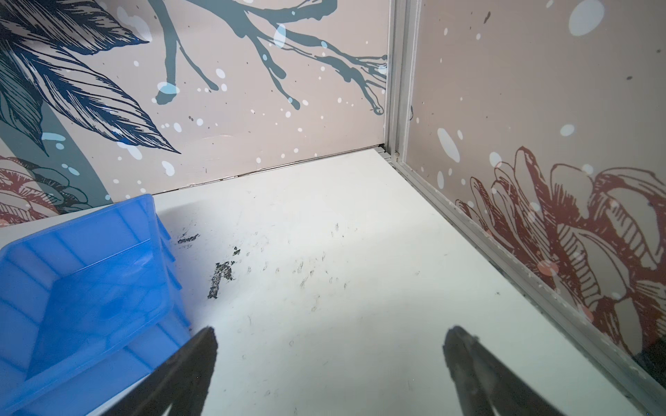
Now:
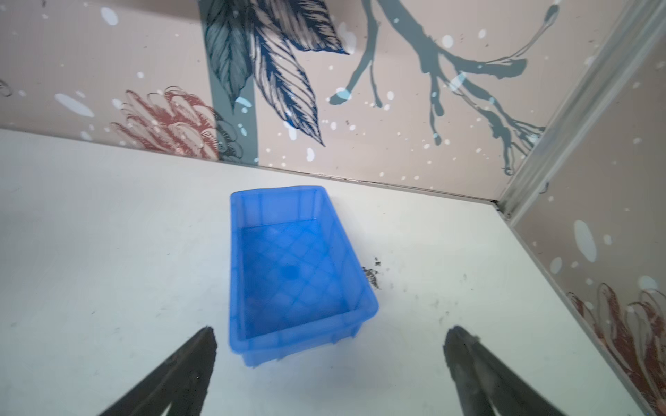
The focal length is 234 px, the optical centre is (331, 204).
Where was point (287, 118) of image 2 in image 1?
[118, 137]
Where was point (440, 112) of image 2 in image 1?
[282, 74]
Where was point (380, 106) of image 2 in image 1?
[216, 89]
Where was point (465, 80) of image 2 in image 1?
[287, 32]
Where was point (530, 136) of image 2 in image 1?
[378, 69]
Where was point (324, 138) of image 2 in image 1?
[174, 144]
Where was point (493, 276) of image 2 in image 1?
[369, 214]
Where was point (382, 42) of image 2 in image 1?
[178, 16]
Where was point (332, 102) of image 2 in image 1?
[161, 102]
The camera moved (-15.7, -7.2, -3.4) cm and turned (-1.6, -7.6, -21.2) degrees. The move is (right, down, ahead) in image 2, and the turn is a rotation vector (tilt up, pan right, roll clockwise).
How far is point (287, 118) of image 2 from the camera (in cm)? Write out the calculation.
In image 1: (118, 137)
Lens distortion: small
With the camera's turn undone = (118, 137) rotated by (1.6, 7.6, 21.2) degrees = (201, 75)
Disparity in x = 201 - 287 = -86 px
Pixels from centre = 201 - 331 = -130 px
Depth = (focal length · move right - pixels from centre · move ahead) / disparity = (234 · (-15.7) - (-130) · (-3.4)) / (-86) = (-3673.8 - 442) / (-86) = -4115.8 / (-86) = 47.9 cm
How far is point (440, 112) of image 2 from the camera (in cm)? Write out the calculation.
In image 1: (282, 74)
Lens distortion: small, but non-square pixels can throw off triangulation
Estimated depth ≈ 44.7 cm
